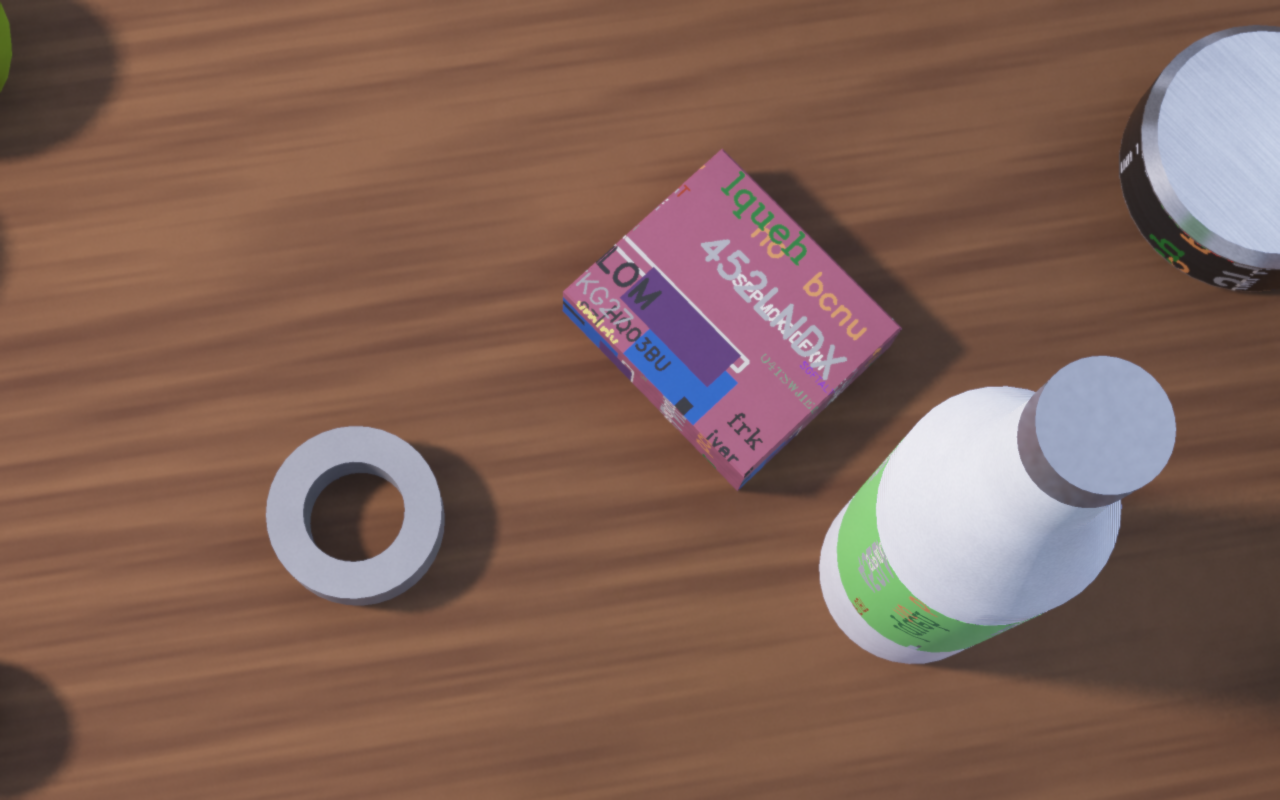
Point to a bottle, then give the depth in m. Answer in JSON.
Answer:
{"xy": [994, 510], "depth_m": 0.460}

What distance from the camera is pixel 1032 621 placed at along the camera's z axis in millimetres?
635

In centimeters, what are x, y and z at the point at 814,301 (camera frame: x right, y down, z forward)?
(5.6, -3.2, 63.0)

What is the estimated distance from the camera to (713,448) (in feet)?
2.04

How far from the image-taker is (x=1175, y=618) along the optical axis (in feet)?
2.09

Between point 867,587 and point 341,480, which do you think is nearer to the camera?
point 867,587

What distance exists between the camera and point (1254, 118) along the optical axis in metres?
0.64

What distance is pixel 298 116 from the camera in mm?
663

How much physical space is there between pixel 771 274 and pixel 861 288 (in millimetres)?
30

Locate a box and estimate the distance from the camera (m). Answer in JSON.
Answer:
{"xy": [729, 318], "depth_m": 0.627}

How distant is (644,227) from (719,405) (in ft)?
0.21

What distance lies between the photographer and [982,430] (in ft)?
1.54

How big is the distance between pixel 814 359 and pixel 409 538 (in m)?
0.14

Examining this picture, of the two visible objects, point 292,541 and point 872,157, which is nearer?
point 292,541

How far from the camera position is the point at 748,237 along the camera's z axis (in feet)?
2.08

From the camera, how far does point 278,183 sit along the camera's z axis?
0.66 m

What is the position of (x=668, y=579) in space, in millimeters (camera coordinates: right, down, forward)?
(9, 58, 633)

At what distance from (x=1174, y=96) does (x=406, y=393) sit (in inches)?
10.66

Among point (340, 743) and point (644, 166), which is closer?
point (340, 743)
